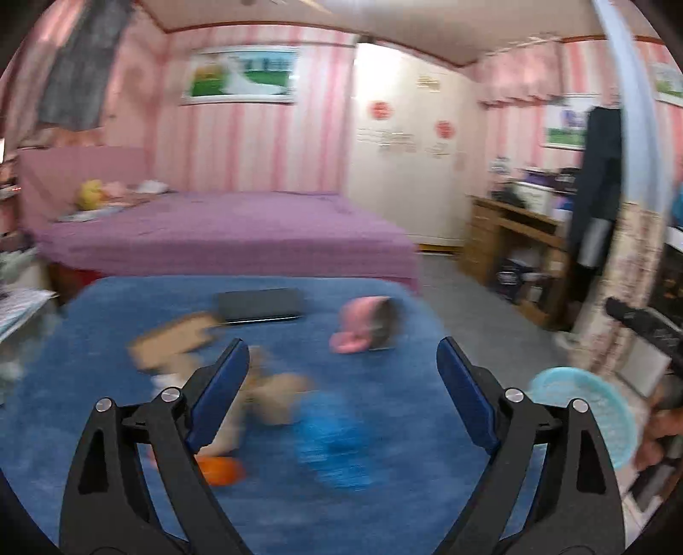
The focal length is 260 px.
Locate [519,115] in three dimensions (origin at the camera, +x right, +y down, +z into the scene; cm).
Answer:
(181.0, -159.8, 187.0)

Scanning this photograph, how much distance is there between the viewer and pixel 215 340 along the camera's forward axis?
0.36 metres

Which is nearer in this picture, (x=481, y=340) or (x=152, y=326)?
(x=152, y=326)

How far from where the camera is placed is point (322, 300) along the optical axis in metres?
0.49

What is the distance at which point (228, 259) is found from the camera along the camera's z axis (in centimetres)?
99.4

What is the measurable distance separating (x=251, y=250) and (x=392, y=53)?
7.975 feet

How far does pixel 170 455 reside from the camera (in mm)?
43

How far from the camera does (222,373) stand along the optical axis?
0.273 feet

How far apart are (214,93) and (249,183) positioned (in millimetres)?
1176

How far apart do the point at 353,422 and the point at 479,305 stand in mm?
1713

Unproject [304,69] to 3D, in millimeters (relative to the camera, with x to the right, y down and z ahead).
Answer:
(-408, -2241, 2276)

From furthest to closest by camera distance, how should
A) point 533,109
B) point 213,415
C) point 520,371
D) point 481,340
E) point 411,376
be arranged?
point 533,109, point 481,340, point 520,371, point 411,376, point 213,415

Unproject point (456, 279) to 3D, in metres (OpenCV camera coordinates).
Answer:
(0.990, 0.062, 2.124)

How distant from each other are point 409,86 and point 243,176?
1988mm

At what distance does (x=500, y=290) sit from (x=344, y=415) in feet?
6.69

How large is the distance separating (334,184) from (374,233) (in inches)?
75.35

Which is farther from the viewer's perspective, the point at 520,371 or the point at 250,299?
the point at 520,371

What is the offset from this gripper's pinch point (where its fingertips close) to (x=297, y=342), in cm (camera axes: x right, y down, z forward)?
(-6.5, 7.1, 25.2)

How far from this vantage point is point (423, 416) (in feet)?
0.88

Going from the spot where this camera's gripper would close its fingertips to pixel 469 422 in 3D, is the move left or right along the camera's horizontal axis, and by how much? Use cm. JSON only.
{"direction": "right", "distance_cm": 4.5}

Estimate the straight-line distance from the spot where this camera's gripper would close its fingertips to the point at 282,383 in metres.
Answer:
0.18

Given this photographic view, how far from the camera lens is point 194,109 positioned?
2.16 m

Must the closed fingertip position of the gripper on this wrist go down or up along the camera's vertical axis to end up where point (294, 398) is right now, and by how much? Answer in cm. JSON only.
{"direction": "down", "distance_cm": 10.4}

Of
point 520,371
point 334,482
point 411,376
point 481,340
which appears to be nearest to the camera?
point 334,482

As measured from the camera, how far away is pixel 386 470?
0.20 m

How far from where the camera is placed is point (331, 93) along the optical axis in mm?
2463
